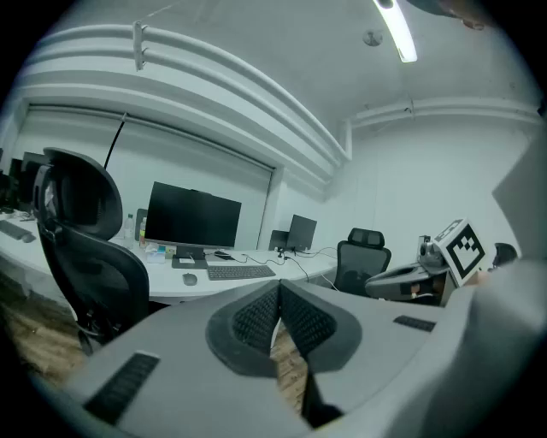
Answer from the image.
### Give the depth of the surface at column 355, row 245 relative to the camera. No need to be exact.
approx. 1.13m

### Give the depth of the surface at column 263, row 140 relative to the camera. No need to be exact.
approx. 1.35m

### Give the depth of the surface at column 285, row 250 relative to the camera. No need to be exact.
approx. 1.58m

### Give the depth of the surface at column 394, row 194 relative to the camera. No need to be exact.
approx. 1.35m

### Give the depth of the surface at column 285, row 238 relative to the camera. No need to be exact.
approx. 1.54m

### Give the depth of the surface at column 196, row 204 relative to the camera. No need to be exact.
approx. 0.68m

